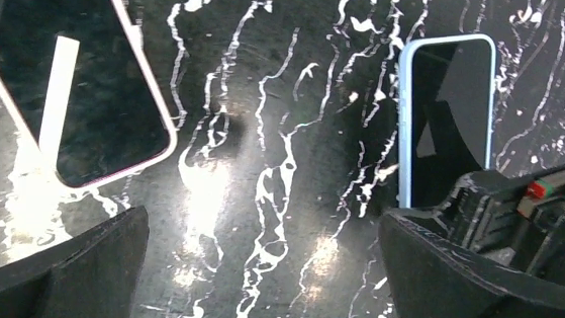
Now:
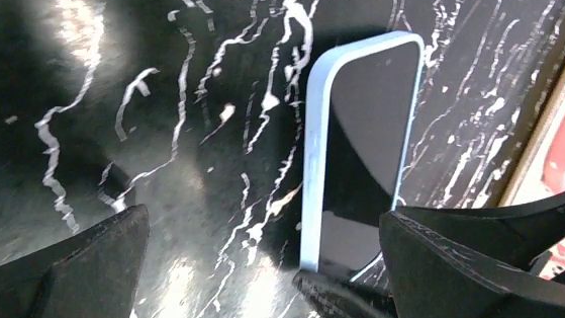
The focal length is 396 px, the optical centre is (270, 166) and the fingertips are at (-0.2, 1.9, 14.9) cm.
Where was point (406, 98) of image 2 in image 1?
[483, 92]
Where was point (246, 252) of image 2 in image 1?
[358, 205]
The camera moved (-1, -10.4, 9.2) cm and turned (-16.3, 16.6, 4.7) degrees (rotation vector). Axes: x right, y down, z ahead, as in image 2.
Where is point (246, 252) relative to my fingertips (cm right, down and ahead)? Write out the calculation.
In image 1: (358, 205)
Lens distortion: small
Corrected for the turn = (358, 205) rotated by (16.3, -16.6, -4.7) degrees = (240, 88)
Parallax in y = 88 − 252 = -164 px
Pixels from centre = 88 − 166 = -78 px
Depth = (focal length × move down − pixels from centre × move ahead) / parallax = (396 × (-10.4) − (-78) × 9.2) / (-164) = (-4118.4 − (-717.6)) / (-164) = -3400.8 / (-164) = 20.7 cm
Right of the camera = (x − centre x) × depth / focal length = (246 − 270) × 20.7 / 396 = -1.3 cm
Down from the camera = (y − centre y) × depth / focal length = (252 − 166) × 20.7 / 396 = 4.5 cm
Offset = (right, down, depth) − fingertips = (-1.3, 4.5, 20.7) − (-0.2, 1.9, 14.9) = (-1.1, 2.6, 5.8) cm
Between the fingers? no
